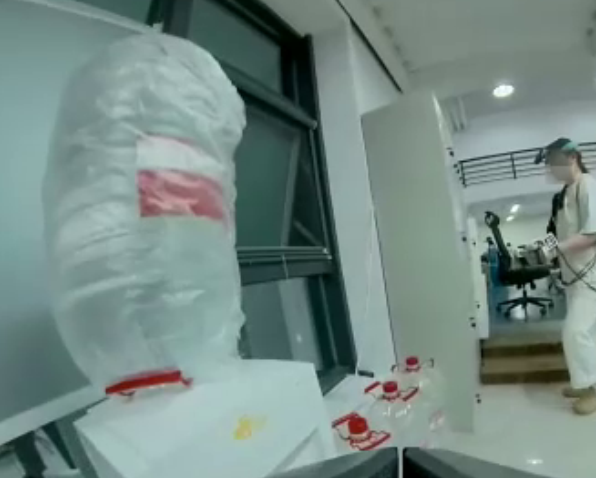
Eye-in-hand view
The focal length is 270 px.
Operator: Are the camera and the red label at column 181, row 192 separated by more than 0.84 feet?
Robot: yes
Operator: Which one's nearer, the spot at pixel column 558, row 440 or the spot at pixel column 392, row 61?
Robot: spot at pixel column 558, row 440
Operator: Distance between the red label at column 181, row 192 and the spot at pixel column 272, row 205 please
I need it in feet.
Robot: 4.4
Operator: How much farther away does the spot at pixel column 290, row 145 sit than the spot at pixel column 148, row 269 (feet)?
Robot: 4.9
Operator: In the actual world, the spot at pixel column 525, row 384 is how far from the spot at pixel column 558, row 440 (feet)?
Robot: 2.5
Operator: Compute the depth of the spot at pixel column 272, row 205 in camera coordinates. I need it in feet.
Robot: 5.5
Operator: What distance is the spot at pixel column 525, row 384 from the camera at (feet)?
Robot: 4.4
